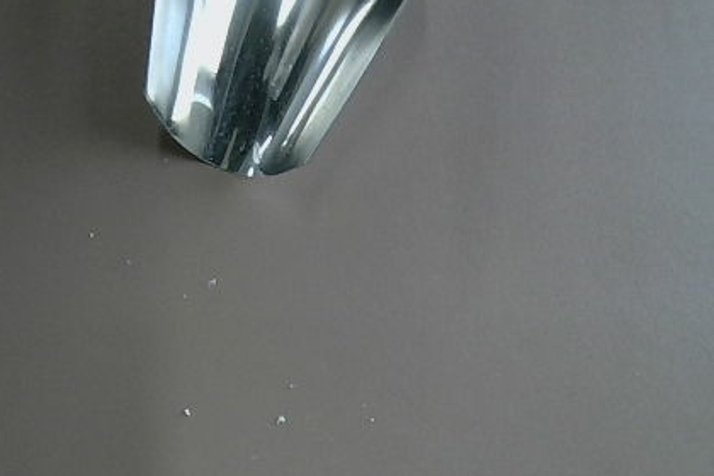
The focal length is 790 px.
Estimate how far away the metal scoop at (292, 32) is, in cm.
29.1
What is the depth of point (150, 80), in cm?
29.6
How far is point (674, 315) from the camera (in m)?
0.33
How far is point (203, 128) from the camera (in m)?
0.31
